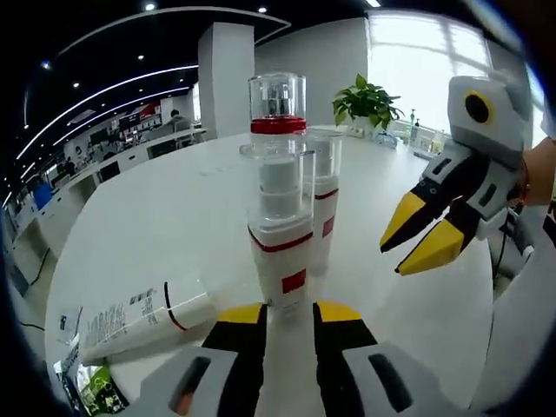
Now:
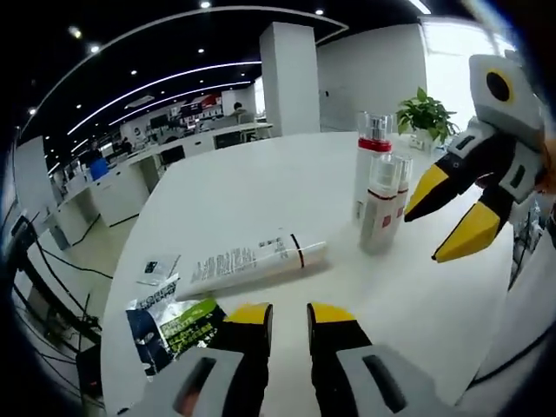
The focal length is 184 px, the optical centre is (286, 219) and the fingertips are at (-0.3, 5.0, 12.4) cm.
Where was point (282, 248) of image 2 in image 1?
[150, 307]
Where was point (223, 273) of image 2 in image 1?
[102, 340]
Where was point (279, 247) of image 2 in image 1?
[147, 306]
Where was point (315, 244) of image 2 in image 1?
[193, 299]
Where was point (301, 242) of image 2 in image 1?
[174, 297]
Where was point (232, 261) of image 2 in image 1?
[108, 324]
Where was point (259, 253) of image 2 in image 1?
[129, 314]
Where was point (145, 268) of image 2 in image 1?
[60, 323]
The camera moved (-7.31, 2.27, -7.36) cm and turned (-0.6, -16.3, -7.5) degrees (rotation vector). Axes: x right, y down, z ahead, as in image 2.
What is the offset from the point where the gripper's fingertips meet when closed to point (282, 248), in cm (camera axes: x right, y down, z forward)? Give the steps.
Same point in image 1: (150, 307)
Lens distortion: too large to triangulate
Estimated depth ≈ 19.7 cm
Right of the camera = (x − centre x) × depth ÷ focal length = (282 − 286) × 19.7 ÷ 184 = -0.4 cm
Down from the camera = (y − centre y) × depth ÷ focal length = (248 − 219) × 19.7 ÷ 184 = 3.1 cm
Offset = (right, down, depth) − fingertips = (-0.4, 3.1, 19.7) − (-0.3, 5.0, 12.4) = (-0.1, -1.9, 7.3) cm
Between the fingers? no
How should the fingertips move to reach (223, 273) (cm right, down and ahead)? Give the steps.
Same point in image 1: (102, 340)
Lens distortion: too large to triangulate
Estimated depth ≈ 18.2 cm
Right of the camera ≈ -6.7 cm
Down from the camera ≈ 5.7 cm
Offset = (right, down, depth) − fingertips = (-6.7, 5.7, 18.2) − (-0.3, 5.0, 12.4) = (-6.4, 0.7, 5.8) cm
Between the fingers? no
